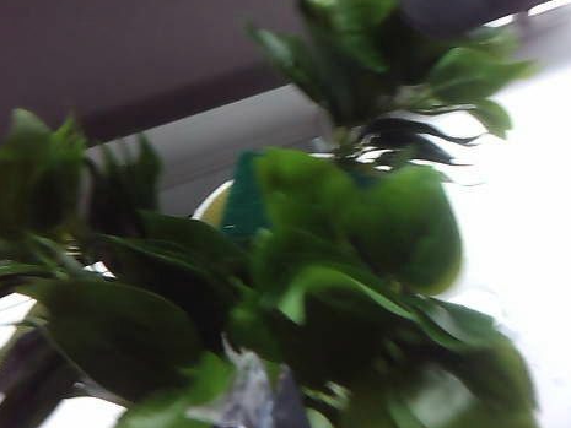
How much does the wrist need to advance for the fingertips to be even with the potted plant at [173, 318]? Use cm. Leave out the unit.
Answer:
9.3
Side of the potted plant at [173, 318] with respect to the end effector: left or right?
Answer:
left
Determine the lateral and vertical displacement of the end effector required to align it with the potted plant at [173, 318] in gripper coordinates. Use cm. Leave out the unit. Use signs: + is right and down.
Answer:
-4.8, 7.5
